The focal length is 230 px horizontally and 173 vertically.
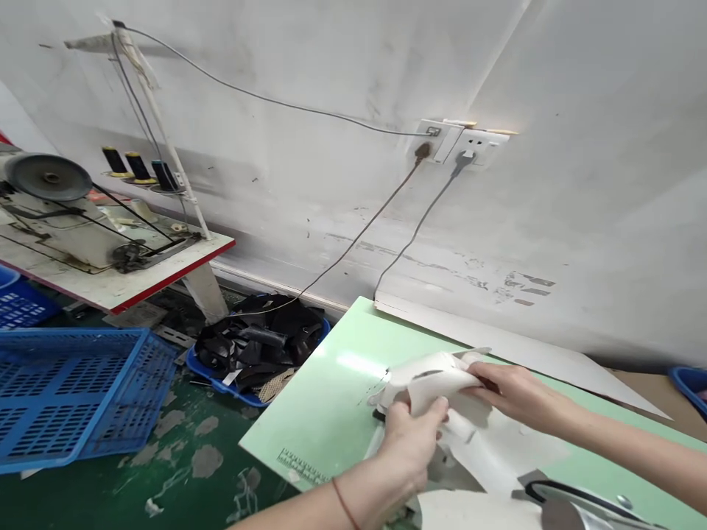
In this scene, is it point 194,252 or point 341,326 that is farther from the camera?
point 194,252

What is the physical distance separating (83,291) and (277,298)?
873 mm

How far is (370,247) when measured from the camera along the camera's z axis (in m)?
0.841

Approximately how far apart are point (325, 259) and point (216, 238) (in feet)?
1.479

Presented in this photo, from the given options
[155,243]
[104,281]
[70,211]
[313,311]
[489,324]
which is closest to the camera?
[70,211]

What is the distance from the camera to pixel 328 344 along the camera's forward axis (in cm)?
63.3

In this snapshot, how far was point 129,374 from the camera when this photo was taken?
2.551 ft

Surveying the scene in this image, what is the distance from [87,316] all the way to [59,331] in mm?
724

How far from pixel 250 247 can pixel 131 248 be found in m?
0.459

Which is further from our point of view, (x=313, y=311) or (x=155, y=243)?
(x=313, y=311)

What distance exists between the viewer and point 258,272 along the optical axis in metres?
1.232

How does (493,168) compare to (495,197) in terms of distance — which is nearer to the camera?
(493,168)

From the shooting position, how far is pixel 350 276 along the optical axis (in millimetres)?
1007

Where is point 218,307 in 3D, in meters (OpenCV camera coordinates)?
(-0.733, 0.310, 1.175)

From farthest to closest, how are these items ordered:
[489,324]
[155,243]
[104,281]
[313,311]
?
[313,311] > [489,324] > [155,243] > [104,281]

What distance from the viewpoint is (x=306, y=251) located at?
0.958 metres

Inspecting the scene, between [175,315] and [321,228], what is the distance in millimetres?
1329

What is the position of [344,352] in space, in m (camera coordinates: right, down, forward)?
(-0.027, 0.312, 0.620)

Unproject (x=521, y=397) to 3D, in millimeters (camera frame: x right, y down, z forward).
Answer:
(188, 201, 288)

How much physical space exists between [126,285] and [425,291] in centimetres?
102.9

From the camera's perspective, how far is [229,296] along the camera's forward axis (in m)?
1.522

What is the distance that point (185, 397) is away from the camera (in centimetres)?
105.5

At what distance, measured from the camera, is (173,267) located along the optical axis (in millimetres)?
727
